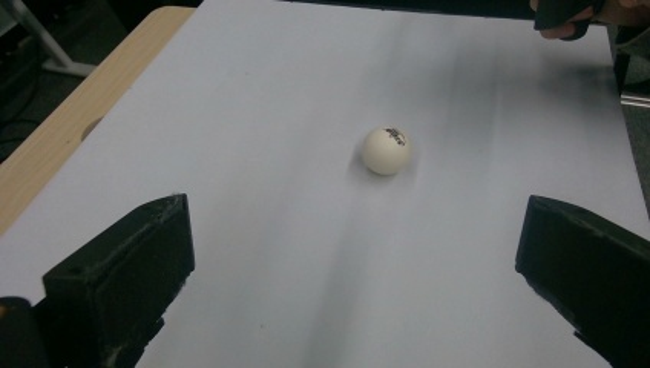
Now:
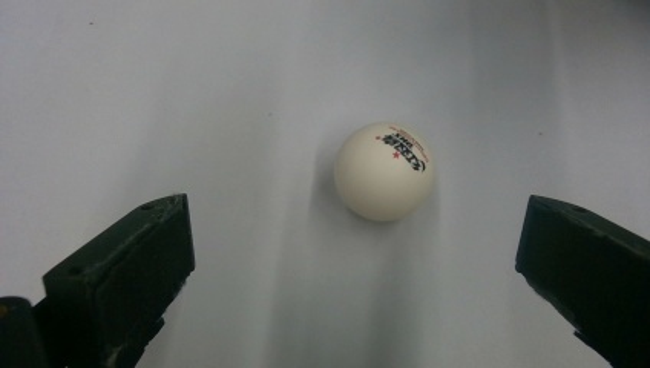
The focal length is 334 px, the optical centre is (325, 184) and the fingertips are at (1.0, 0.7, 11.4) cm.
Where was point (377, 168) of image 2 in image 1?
[382, 142]
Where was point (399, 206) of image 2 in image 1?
[390, 162]
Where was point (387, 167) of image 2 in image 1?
[386, 142]
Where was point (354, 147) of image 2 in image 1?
[372, 134]
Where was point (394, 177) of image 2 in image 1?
[390, 147]
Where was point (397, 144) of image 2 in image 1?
[391, 132]
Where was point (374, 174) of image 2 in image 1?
[380, 145]
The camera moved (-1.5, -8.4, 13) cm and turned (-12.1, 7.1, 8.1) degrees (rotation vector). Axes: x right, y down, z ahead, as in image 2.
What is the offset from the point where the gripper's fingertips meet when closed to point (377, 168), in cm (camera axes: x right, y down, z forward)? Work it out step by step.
Same point in image 1: (382, 142)
Lens distortion: small
Corrected for the turn = (382, 142) rotated by (12.1, -7.1, -8.1) degrees = (330, 63)
Parallax in y = 63 - 168 = -105 px
Pixels from centre = 63 - 184 = -121 px
Depth = (focal length * move down - pixels from centre * move ahead) / parallax = (334 * (-8.4) - (-121) * 13) / (-105) = (-2805.6 - (-1573)) / (-105) = -1232.6 / (-105) = 11.7 cm
Right of the camera = (x - centre x) * depth / focal length = (377 - 325) * 11.7 / 334 = 1.8 cm
Down from the camera = (y - centre y) * depth / focal length = (168 - 184) * 11.7 / 334 = -0.6 cm
From the fingertips = (right, down, depth) - fingertips = (1.8, -0.6, 11.7) - (1.0, 0.7, 11.4) = (0.8, -1.3, 0.3) cm
Is that point where the fingertips would close? maybe
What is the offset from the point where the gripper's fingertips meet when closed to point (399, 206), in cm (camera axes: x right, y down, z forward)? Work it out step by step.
Same point in image 1: (390, 162)
Lens distortion: small
Corrected for the turn = (390, 162) rotated by (12.1, -7.1, -8.1) degrees = (341, 84)
Parallax in y = 84 - 206 = -122 px
Pixels from centre = 84 - 184 = -100 px
Depth = (focal length * move down - pixels from centre * move ahead) / parallax = (334 * (-8.4) - (-100) * 13) / (-122) = (-2805.6 - (-1300)) / (-122) = -1505.6 / (-122) = 12.3 cm
Right of the camera = (x - centre x) * depth / focal length = (399 - 325) * 12.3 / 334 = 2.7 cm
Down from the camera = (y - centre y) * depth / focal length = (206 - 184) * 12.3 / 334 = 0.8 cm
From the fingertips = (right, down, depth) - fingertips = (2.7, 0.8, 12.3) - (1.0, 0.7, 11.4) = (1.7, 0.1, 0.9) cm
Is that point where the fingertips would close? maybe
